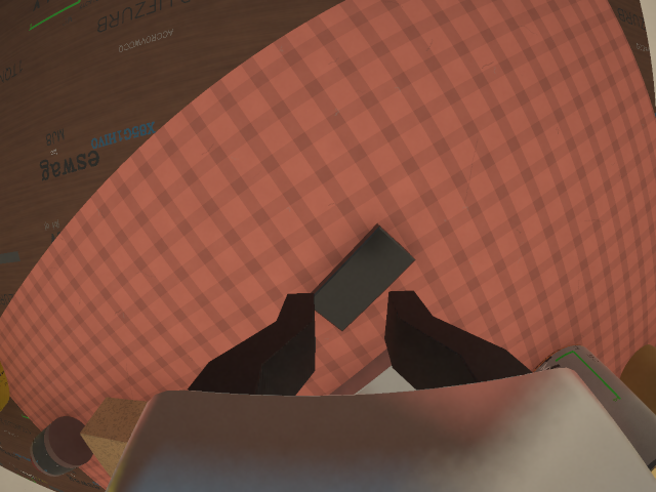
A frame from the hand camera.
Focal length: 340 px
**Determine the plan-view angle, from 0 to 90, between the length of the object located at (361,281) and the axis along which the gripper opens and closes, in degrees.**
48 degrees

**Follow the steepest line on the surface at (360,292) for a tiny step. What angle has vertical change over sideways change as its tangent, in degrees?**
0 degrees

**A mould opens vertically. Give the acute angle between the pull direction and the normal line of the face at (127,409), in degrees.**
90 degrees

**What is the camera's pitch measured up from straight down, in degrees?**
17 degrees

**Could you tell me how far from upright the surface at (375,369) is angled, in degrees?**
0 degrees

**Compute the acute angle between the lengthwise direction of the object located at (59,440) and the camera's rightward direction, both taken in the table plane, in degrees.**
37 degrees

